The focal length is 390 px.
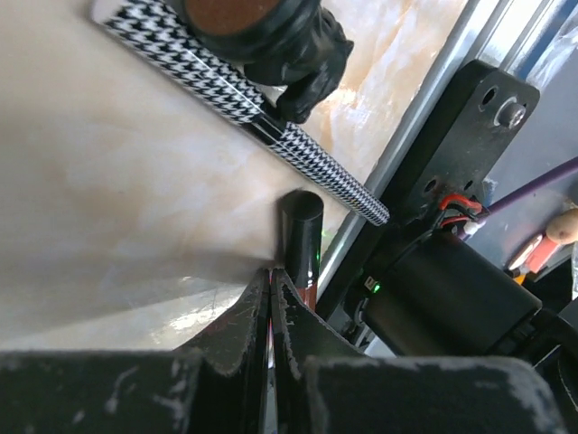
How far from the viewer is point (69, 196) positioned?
80 millimetres

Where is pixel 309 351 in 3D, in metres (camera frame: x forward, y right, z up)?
(0.073, 0.004, -0.025)

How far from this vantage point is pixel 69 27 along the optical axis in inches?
2.43

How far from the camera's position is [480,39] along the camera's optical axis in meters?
0.139

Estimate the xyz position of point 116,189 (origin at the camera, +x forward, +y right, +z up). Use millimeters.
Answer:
(86, -39, 6)

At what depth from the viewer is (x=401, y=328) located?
0.560 feet

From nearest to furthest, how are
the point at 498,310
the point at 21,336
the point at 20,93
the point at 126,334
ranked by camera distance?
1. the point at 20,93
2. the point at 21,336
3. the point at 126,334
4. the point at 498,310

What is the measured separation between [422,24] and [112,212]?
100 millimetres

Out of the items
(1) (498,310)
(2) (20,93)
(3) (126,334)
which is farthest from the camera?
(1) (498,310)

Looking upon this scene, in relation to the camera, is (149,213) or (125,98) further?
(149,213)

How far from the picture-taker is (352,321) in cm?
22.3

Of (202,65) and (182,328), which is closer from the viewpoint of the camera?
(202,65)

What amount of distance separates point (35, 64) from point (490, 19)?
5.49 inches

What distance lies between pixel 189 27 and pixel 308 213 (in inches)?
2.78

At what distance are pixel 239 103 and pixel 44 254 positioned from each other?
5.4 centimetres

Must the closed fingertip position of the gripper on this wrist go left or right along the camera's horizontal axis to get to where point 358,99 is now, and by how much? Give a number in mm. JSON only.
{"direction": "right", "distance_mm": 28}

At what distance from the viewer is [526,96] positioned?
172 mm

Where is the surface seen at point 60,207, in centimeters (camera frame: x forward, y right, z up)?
(8.0, -4.8, 0.2)

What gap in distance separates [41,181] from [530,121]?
235 millimetres

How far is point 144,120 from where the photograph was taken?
80mm

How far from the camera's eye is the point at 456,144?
16.6cm

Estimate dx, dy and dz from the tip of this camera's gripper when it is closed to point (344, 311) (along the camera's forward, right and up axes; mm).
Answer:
(57, 36, -28)

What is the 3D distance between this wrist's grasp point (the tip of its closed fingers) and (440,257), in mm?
76

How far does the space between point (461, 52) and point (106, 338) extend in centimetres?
15.0

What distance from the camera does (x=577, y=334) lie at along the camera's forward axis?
0.129m

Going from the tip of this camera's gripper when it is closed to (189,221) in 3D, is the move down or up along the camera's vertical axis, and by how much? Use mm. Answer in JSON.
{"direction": "up", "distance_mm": 20}

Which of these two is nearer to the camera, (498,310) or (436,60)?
(436,60)
